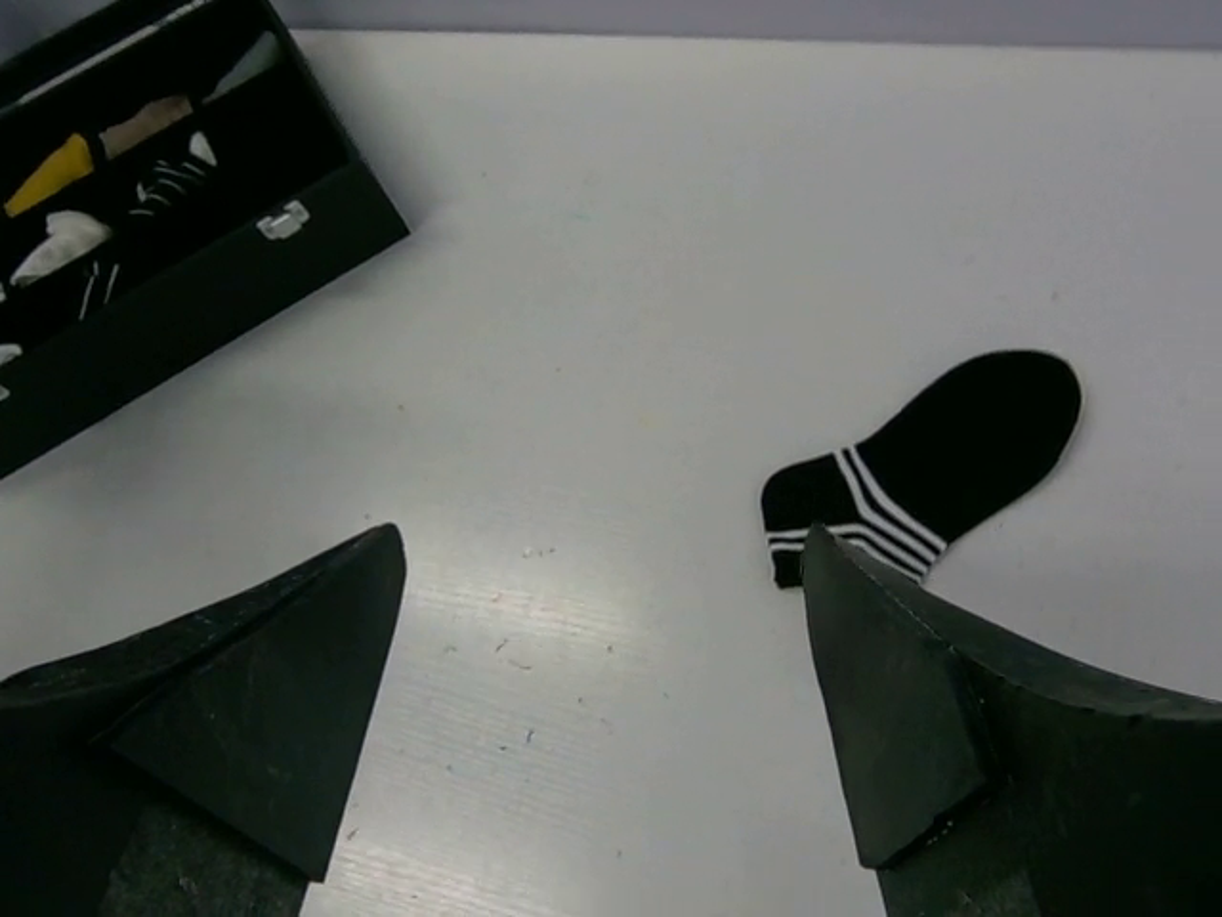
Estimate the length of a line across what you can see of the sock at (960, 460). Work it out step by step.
Physical size ≈ 19.5 cm
Edges: (774, 571), (1080, 390)
Size in the image = √((1080 - 774)² + (571 - 390)²) = 356 px
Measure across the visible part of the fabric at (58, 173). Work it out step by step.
Physical size ≈ 7.7 cm
Edges: (12, 216), (89, 147)
Size in the image = √((89 - 12)² + (216 - 147)²) = 103 px
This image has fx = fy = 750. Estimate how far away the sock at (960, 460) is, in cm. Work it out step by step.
Distance = focal length · physical size / size in the image = 750 · 19.5 / 356 = 41.1 cm
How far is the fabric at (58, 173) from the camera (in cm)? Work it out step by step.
Distance = focal length · physical size / size in the image = 750 · 7.7 / 103 = 56.1 cm
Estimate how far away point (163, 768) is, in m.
0.074
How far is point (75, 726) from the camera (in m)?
0.063
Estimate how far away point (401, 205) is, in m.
0.564
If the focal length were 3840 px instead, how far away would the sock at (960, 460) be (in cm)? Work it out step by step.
Distance = focal length · physical size / size in the image = 3840 · 19.5 / 356 = 210.3 cm
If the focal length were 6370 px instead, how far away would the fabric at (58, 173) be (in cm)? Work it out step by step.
Distance = focal length · physical size / size in the image = 6370 · 7.7 / 103 = 476.2 cm
